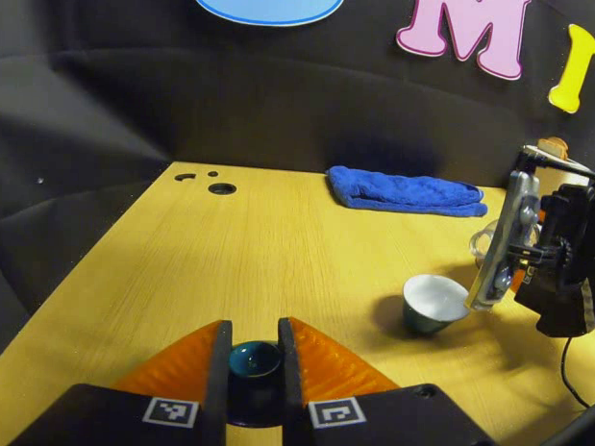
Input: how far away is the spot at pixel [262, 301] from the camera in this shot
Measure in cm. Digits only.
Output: 35.1
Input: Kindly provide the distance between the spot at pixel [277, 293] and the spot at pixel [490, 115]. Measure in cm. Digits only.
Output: 67.7
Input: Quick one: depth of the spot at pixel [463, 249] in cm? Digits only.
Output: 49.2
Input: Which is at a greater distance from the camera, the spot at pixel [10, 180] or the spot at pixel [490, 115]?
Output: spot at pixel [490, 115]
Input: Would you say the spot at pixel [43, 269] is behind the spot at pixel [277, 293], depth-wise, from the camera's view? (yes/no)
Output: Yes
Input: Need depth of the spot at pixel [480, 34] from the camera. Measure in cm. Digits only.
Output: 46.7
